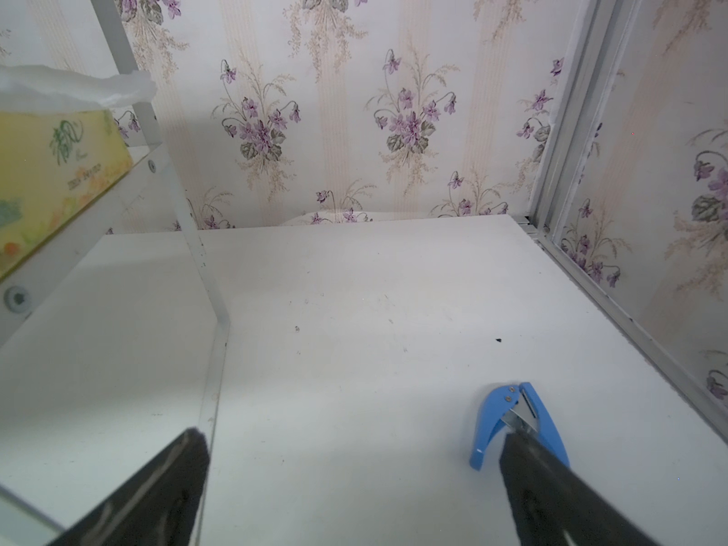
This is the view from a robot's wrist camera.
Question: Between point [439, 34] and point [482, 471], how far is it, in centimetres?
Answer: around 46.6cm

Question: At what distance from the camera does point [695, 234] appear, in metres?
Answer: around 0.309m

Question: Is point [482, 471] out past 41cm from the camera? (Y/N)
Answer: N

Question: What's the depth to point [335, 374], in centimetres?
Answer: around 25.7cm

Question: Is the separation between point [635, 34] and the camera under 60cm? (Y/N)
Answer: Y

